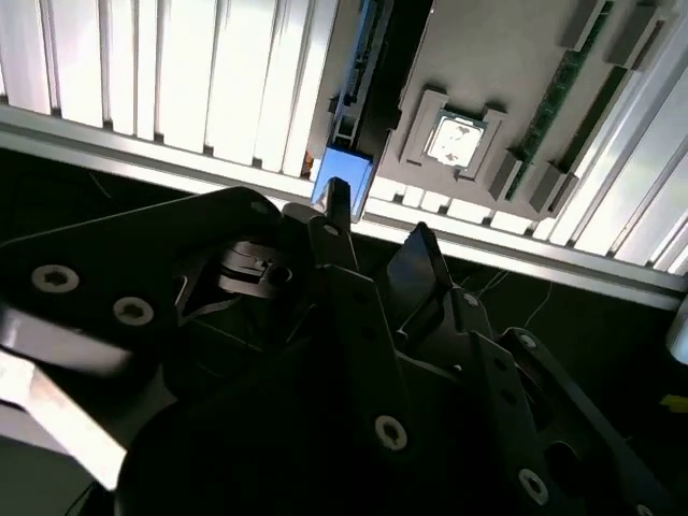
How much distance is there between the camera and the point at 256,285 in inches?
4.21

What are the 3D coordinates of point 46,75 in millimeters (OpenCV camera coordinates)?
(-219, -133, 311)

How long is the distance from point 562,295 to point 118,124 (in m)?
1.450

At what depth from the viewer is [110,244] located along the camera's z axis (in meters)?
0.077

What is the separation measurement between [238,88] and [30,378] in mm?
288

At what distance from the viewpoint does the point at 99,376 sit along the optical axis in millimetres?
65

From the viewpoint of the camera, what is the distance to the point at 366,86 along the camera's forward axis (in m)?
0.165

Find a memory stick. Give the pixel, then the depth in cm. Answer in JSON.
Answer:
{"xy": [561, 95], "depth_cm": 28.1}

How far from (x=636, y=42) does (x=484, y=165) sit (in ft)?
0.382

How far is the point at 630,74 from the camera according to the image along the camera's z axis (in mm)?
288

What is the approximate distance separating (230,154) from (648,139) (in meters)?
0.325

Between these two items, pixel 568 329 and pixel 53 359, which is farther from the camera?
pixel 568 329

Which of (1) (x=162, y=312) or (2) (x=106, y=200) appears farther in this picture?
(2) (x=106, y=200)

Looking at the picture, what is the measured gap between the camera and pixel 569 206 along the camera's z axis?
0.354 m

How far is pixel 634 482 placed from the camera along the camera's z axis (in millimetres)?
85

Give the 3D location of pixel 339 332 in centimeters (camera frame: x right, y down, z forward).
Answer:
(-0.1, 1.4, 7.9)

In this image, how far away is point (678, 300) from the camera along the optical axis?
39.7 centimetres

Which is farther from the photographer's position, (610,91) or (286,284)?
(610,91)
